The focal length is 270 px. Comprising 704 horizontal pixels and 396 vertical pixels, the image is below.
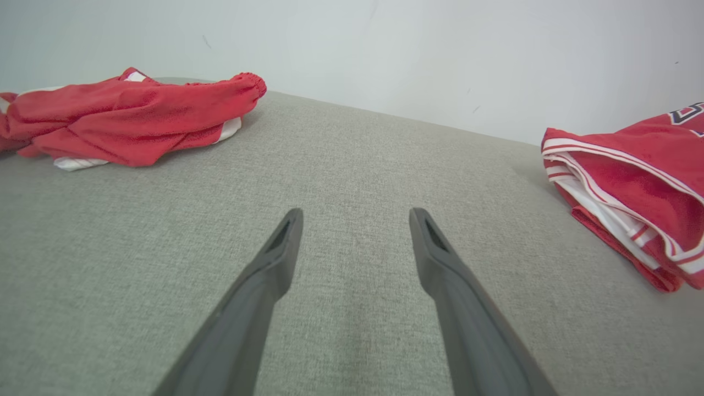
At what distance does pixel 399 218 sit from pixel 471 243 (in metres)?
0.055

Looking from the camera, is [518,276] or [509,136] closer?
[518,276]

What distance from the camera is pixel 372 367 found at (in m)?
0.129

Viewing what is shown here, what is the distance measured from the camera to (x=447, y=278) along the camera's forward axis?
0.071m

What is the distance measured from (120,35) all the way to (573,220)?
0.770 metres

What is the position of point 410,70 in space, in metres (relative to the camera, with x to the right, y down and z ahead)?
(0.120, -0.230, 0.522)

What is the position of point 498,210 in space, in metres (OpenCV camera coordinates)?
(0.129, 0.019, 0.230)

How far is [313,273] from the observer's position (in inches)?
6.24

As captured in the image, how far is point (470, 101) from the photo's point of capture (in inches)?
21.72

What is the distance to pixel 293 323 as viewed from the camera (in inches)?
5.42

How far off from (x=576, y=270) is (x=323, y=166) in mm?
213

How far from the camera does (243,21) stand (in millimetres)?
483

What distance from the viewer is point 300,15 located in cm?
47.6

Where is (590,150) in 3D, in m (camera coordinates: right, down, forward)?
(0.226, -0.035, 0.241)

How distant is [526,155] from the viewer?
0.357 meters

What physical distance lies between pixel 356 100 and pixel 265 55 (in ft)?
0.636

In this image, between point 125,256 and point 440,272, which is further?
point 125,256

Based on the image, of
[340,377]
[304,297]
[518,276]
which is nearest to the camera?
[340,377]

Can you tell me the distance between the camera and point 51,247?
0.145m

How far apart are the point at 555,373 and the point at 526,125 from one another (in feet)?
1.868

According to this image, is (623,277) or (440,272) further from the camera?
(623,277)

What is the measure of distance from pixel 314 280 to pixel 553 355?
0.142 meters

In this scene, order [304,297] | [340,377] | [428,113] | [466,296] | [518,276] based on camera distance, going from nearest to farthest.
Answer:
[466,296], [340,377], [304,297], [518,276], [428,113]
